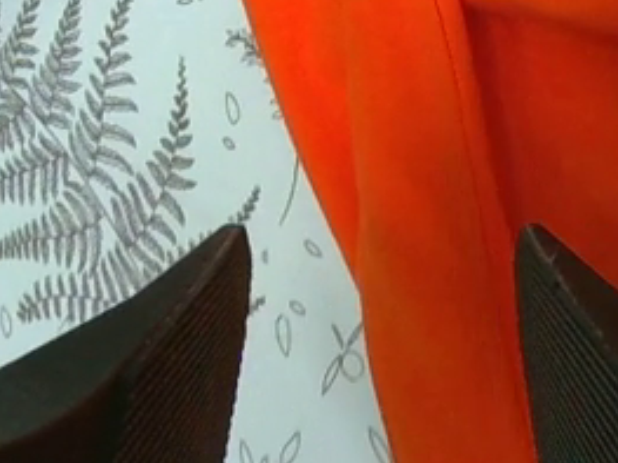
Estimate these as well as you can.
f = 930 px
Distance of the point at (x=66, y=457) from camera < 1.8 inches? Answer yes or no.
no
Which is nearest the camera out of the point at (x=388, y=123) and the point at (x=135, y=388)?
the point at (x=135, y=388)
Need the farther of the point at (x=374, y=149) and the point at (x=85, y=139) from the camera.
the point at (x=85, y=139)
